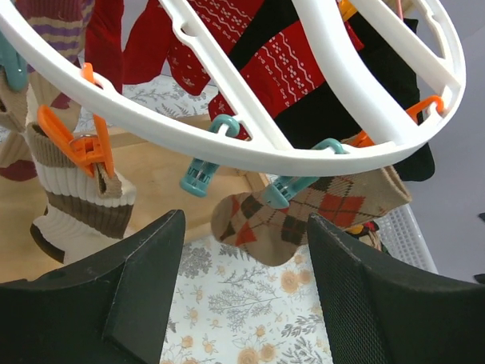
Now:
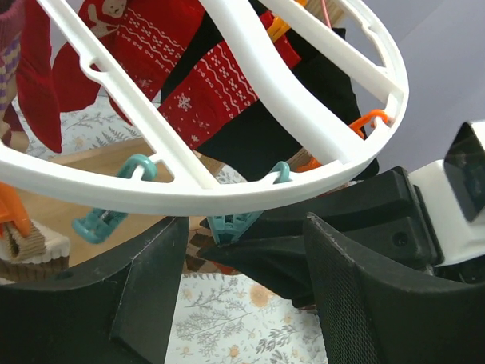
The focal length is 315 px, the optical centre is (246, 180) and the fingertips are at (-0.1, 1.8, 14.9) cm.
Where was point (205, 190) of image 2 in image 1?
[280, 151]
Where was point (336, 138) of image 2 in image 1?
[393, 120]
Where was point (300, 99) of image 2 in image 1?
[365, 81]
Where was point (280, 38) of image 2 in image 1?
[345, 21]
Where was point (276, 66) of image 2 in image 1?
[345, 46]
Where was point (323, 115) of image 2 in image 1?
[384, 99]
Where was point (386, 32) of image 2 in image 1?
[449, 22]
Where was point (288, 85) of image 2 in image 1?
[354, 66]
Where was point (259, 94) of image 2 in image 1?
[326, 74]
